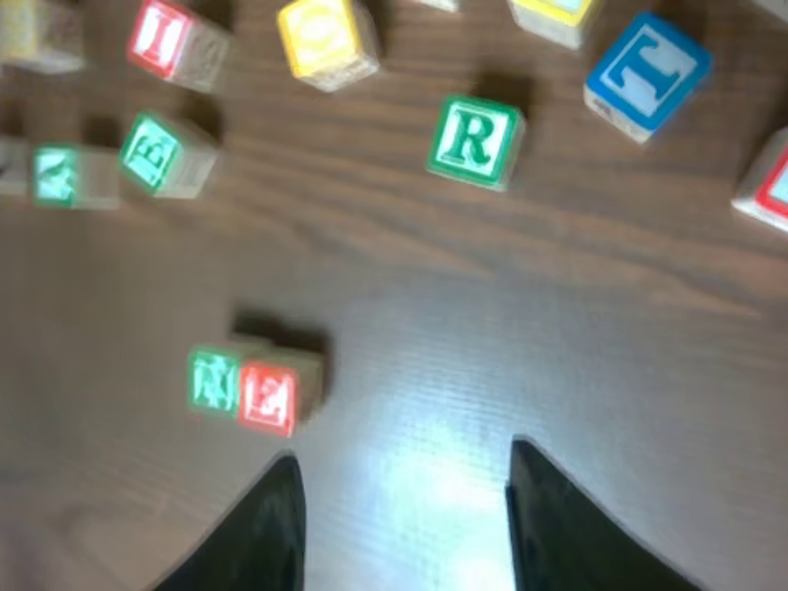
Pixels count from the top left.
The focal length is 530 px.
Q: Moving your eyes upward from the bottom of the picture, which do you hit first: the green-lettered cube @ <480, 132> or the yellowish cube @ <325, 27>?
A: the green-lettered cube
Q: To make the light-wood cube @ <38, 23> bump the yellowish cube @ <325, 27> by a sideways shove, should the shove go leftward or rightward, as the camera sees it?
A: rightward
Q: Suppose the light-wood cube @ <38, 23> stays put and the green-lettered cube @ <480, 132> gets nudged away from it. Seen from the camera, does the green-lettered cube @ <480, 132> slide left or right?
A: right
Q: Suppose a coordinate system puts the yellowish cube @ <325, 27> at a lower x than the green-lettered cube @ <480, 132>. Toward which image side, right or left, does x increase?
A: right
